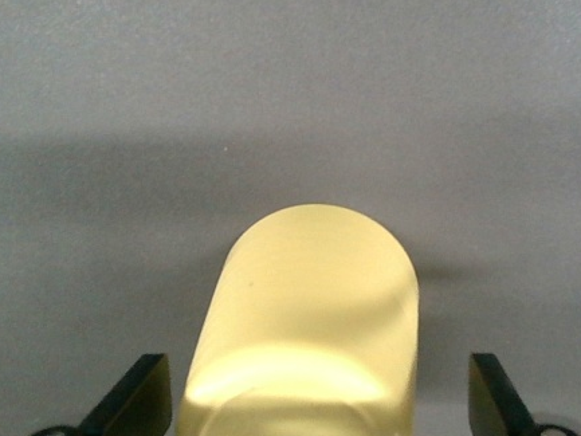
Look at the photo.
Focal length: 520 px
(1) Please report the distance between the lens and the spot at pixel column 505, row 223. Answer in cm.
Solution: 18.4 cm
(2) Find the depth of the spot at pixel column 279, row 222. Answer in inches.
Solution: 7.2 in
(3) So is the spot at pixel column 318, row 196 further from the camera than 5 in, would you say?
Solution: yep
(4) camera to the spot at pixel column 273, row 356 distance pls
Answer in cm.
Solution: 11.9 cm
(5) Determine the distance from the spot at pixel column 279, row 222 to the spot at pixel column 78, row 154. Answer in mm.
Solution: 76 mm
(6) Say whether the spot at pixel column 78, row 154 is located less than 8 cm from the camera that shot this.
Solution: nope
